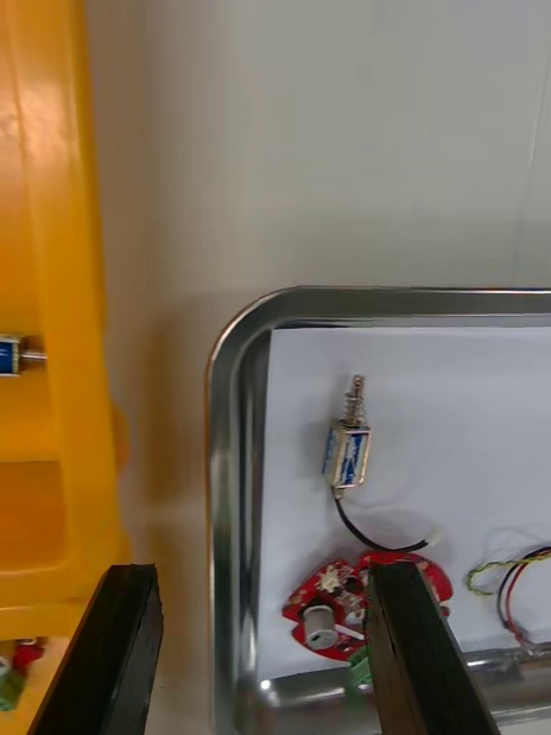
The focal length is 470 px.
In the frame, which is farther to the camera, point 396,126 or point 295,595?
point 295,595

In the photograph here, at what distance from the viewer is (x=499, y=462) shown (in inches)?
10.08

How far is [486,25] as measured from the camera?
19.1 centimetres

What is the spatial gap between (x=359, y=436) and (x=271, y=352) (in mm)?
57

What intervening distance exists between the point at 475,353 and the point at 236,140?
0.494 feet

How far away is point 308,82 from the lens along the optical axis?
18.5cm

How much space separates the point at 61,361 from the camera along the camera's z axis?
134mm

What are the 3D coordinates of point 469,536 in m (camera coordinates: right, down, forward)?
(0.110, 0.096, 0.268)

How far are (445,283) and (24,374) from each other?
0.642 feet

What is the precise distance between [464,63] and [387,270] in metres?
0.091

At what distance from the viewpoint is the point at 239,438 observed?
20.0 cm

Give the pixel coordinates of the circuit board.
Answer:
[348, 600]

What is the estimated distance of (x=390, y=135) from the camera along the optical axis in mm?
197

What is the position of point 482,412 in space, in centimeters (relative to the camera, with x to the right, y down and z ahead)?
(10.8, 2.3, 24.4)

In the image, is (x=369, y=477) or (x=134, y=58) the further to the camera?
(x=369, y=477)

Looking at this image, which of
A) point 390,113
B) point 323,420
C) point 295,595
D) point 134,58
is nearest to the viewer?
point 134,58

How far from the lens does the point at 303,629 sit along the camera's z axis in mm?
263

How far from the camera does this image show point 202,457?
8.93 inches
